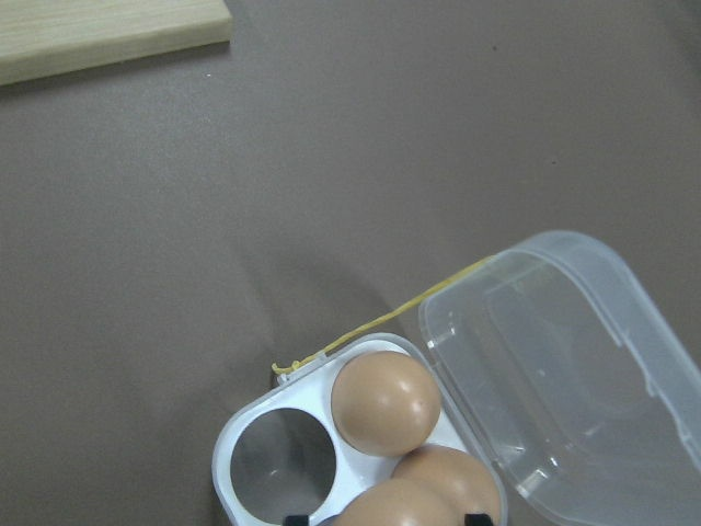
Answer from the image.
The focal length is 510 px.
1. Compute the depth of the point at [264, 126] in camera coordinates. Report lengths in inches. Leave out the unit.
11.2
2. Find the depth of the point at [8, 93]. Report lengths in inches. Leave out the unit.
9.6
3. The point at [570, 223] vs the point at [245, 505]: is the first one farther from the camera?
yep
4. Work out whether the point at [455, 366] or the point at [6, 346] is the more distant one.
point at [455, 366]
5. Please tell me the depth of the point at [65, 30] as seen from the camera. Report lengths in inches. Leave out the unit.
9.6
